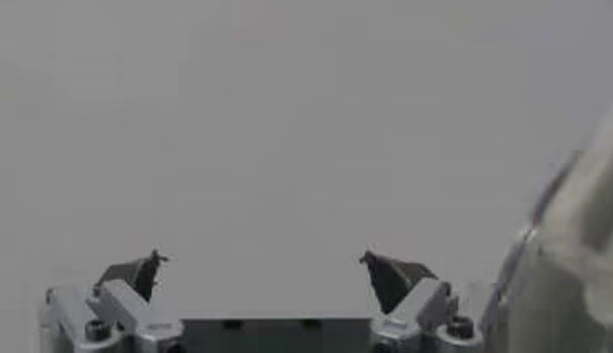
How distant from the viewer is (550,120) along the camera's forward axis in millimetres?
630

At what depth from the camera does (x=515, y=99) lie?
62.7 cm

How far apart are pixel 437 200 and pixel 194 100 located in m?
0.283

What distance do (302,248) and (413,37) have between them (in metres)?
0.261

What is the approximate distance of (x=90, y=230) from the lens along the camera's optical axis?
55.5 cm

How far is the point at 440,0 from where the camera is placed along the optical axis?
2.029ft

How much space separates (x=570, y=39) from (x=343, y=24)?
25.2cm

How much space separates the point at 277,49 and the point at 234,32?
0.051 metres

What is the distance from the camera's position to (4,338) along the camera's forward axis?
537 millimetres

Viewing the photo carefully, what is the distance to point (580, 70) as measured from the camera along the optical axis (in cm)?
63.6

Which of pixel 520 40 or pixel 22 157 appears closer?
pixel 22 157

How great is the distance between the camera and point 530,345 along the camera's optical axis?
352 mm

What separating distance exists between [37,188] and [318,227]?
0.301m

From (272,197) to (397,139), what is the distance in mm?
150

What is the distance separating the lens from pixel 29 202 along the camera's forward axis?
0.544 metres

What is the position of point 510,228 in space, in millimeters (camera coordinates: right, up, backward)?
(214, -54, -620)

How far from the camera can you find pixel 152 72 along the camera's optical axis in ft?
1.870

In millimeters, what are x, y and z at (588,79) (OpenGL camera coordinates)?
(306, 108, -636)

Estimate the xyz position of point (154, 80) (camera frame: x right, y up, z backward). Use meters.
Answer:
(-0.164, 0.103, -0.570)

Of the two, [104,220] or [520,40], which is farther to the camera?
[520,40]

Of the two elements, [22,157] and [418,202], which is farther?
[418,202]
